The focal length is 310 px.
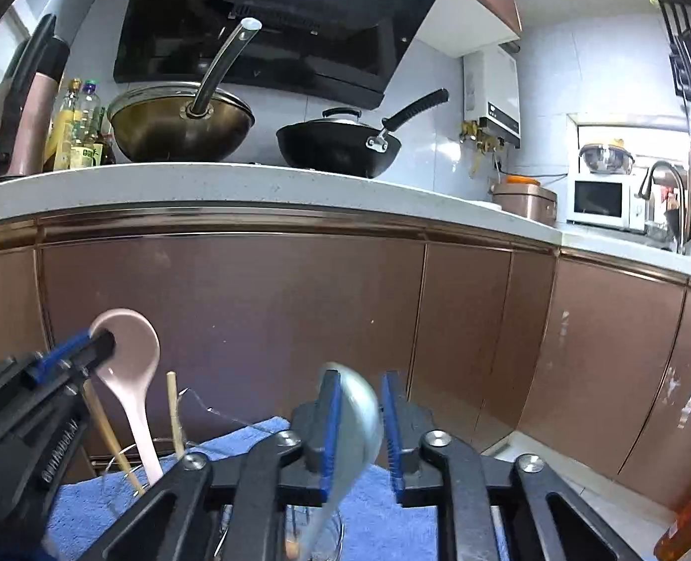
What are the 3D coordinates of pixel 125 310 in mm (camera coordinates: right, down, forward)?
(-134, 16, 151)

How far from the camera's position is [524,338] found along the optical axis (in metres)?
0.75

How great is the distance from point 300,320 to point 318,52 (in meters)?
0.81

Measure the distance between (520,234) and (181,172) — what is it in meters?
0.68

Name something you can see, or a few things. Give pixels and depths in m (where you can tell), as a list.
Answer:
- blue towel [394, 549]: 0.197 m
- white counter [205, 180]: 0.307 m
- pale blue spoon [357, 424]

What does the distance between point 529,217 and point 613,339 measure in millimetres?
663

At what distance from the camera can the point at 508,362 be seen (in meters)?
0.73

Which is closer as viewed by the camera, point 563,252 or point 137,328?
point 137,328

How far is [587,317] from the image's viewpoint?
2.292 ft

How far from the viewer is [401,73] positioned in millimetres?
1046

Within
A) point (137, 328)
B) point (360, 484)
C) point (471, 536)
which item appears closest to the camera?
point (471, 536)

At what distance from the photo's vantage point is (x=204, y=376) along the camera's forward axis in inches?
13.79

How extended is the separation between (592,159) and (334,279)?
139.5 centimetres

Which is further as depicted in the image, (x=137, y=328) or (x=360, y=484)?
(x=360, y=484)

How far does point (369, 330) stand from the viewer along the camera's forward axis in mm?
468

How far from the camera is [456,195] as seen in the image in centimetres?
128.9

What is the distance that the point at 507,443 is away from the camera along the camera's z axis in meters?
0.89

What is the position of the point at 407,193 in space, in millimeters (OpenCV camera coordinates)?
(91, -131, 444)
